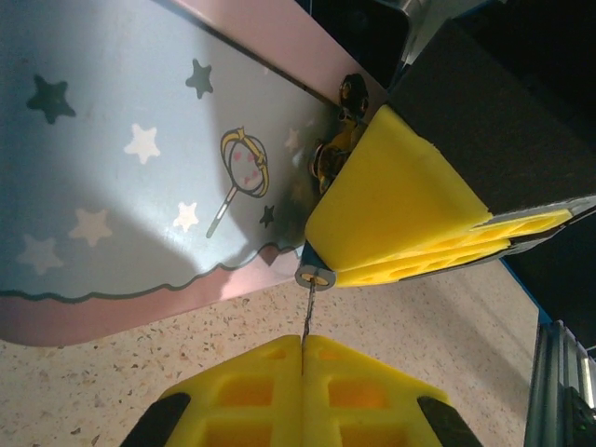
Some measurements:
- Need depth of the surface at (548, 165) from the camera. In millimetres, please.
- 72 mm
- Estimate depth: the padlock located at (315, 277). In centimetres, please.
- 10.1 cm
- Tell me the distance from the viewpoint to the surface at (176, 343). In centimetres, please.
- 17.5 cm
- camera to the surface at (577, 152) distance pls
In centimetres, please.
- 7.2 cm
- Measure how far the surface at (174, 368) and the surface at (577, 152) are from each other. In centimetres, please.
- 16.9 cm
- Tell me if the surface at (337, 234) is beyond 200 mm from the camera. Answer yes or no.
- No
